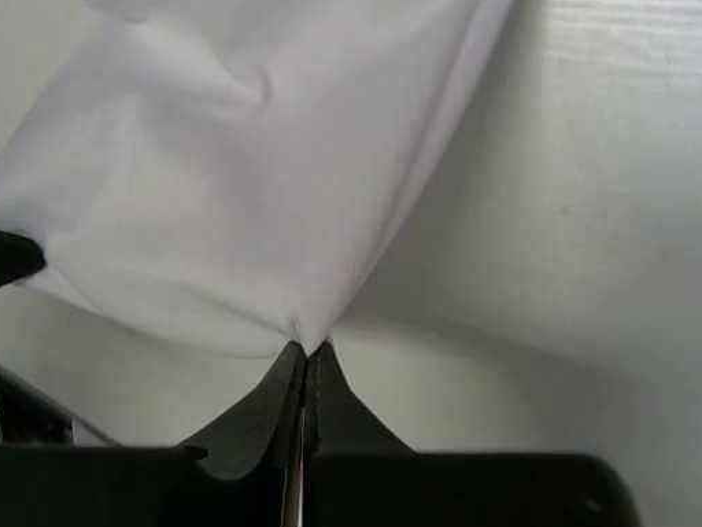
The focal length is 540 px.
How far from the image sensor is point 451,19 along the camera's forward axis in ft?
0.654

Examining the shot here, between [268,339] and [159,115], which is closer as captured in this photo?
[268,339]

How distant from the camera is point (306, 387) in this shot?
0.107 m

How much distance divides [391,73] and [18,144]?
0.549 ft

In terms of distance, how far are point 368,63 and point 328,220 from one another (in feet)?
0.206

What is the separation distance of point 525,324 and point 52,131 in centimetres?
22.2

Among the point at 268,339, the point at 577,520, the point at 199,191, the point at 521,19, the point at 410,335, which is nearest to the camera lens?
the point at 577,520

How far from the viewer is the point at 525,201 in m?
0.214

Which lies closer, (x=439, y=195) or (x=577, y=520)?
(x=577, y=520)

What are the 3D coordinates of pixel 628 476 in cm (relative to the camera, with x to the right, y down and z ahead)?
(11.2, 8.6, 21.3)

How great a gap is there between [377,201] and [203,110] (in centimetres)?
9.1

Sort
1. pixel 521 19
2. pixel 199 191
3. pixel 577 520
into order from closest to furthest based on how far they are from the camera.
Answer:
pixel 577 520, pixel 521 19, pixel 199 191

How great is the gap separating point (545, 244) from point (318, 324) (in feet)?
0.345

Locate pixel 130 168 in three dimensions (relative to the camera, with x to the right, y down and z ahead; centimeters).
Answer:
(-9.5, -4.1, 23.0)

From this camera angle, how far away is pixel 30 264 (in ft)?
0.766

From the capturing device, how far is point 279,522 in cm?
5.3

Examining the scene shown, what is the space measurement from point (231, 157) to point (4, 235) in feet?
0.345

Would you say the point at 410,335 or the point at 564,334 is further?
the point at 410,335

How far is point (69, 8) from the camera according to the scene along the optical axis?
1.102ft

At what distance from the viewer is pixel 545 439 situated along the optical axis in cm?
22.9

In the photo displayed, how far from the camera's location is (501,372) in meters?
0.233

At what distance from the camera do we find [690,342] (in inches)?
7.59

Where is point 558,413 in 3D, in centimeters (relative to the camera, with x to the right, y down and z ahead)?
(8.7, 6.3, 22.3)
